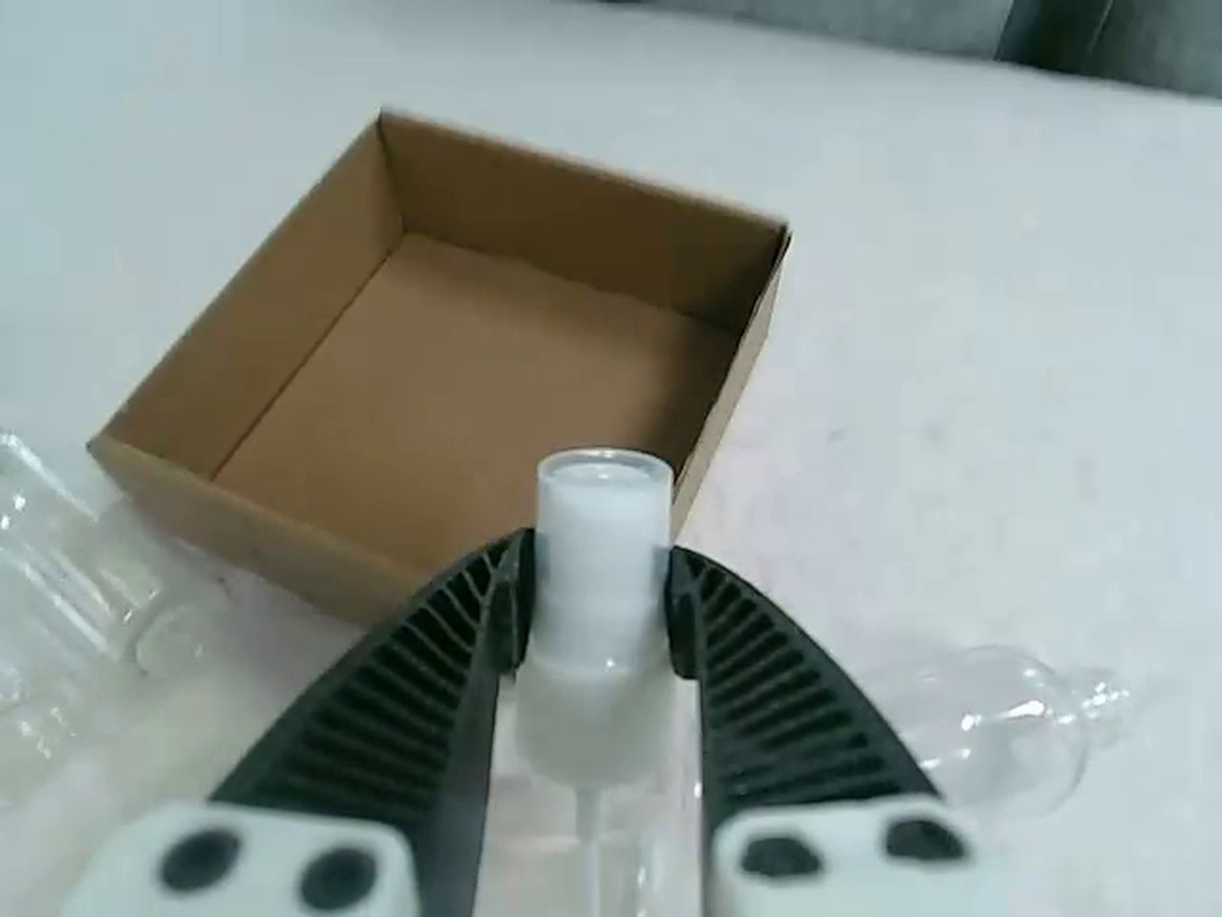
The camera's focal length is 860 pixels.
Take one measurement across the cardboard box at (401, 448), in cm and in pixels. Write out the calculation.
Physical span ≈ 17.7 cm
Opposite edges: (330, 610), (533, 153)
Apparent span = √((533 − 330)² + (610 − 153)²) = 500 px
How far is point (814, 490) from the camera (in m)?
0.308
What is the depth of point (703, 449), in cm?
28.4
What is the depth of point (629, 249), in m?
0.336
